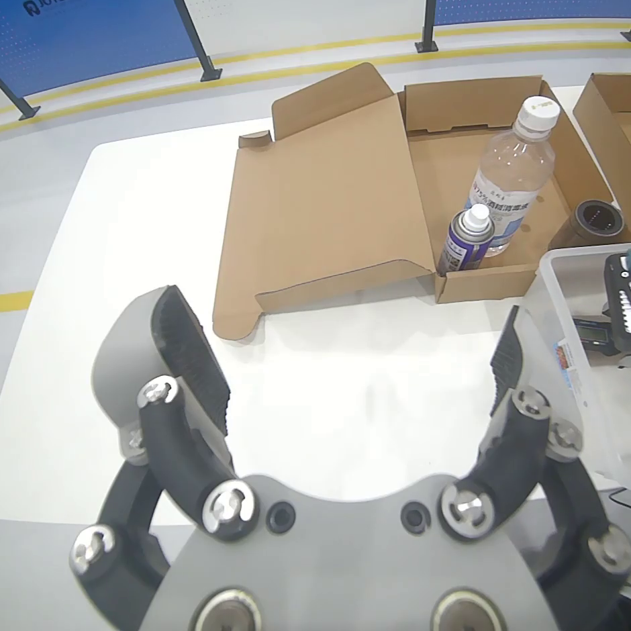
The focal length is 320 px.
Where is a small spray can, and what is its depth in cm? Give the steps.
Pixel: (465, 245)
Opposite edges: (448, 234), (488, 247)
Size in the image = √((488 − 448)² + (247 − 234)²) = 42 px
Real size ≈ 4.2 cm
Distance from the camera = focal length × real size / size in the image = 320 × 4.2 / 42 = 32.0 cm
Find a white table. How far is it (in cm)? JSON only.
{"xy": [127, 205], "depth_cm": 50.6}
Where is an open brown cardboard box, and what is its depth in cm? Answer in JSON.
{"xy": [482, 117], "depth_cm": 48.9}
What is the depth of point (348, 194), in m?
0.41
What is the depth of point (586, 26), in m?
2.03
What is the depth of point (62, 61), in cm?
203.7
